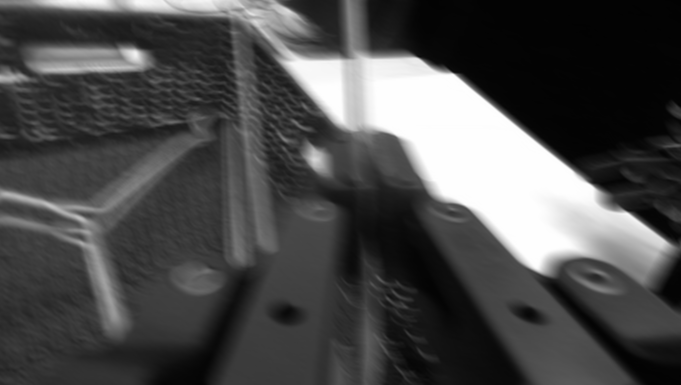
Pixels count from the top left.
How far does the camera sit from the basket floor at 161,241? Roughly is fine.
That's 279 millimeters.
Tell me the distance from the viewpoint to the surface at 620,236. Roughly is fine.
Looks like 529 millimeters.
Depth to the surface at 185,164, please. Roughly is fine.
The depth is 340 millimeters.
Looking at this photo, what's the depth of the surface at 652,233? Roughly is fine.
Somewhere near 569 millimeters.
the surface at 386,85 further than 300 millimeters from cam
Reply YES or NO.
YES.
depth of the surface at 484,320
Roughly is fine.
Its depth is about 53 millimeters.
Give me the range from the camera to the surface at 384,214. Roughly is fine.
About 89 millimeters.
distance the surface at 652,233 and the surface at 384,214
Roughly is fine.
About 698 millimeters apart.
